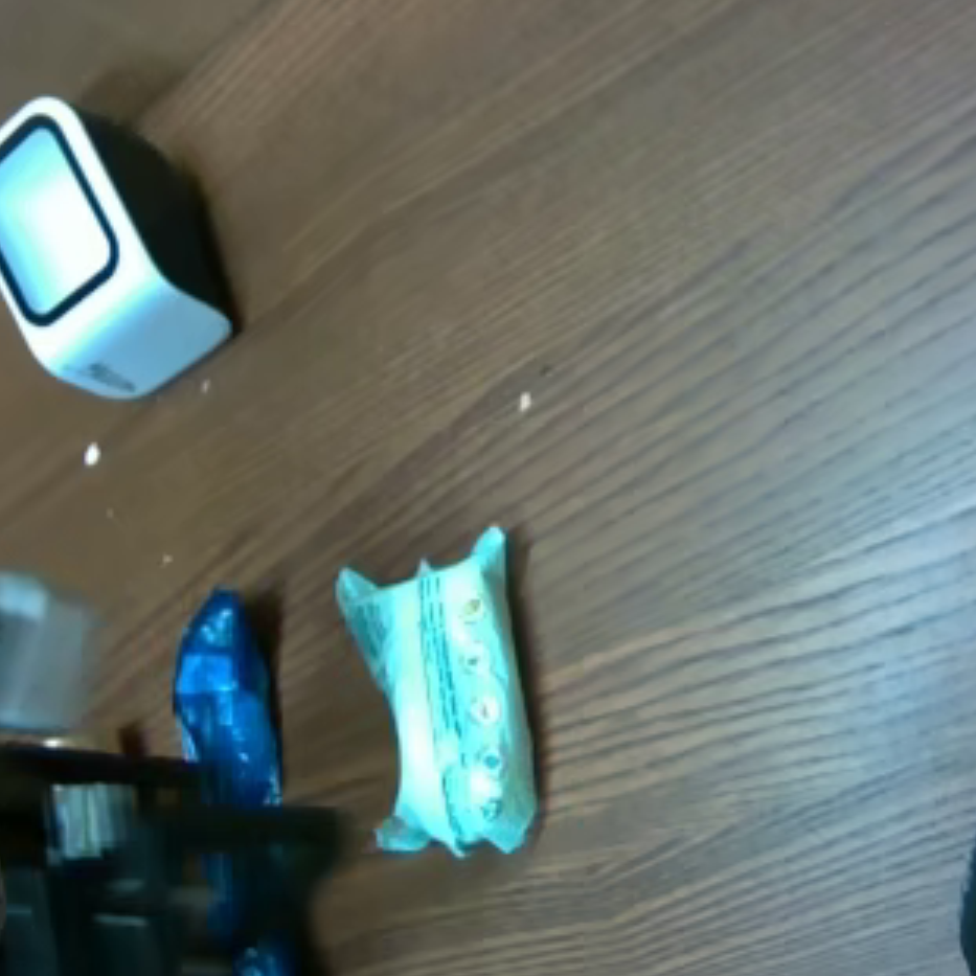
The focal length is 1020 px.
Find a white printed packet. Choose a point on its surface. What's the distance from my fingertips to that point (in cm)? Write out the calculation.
Where the fingertips would meet: at (471, 859), depth ≈ 9.5 cm
White printed packet: at (431, 626), depth ≈ 38.4 cm
Forward = object depth − fingertip depth = 38.4 − 9.5 = 28.9 cm
Right of the fingertips ≈ -1.6 cm
Down from the fingertips ≈ 1.8 cm
Straight-line distance = √(forward² + right² + down²) = √(28.9² + (-1.6)² + 1.8²) = 29.0 cm
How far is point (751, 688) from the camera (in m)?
0.358
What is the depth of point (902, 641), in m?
0.334
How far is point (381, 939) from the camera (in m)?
0.428
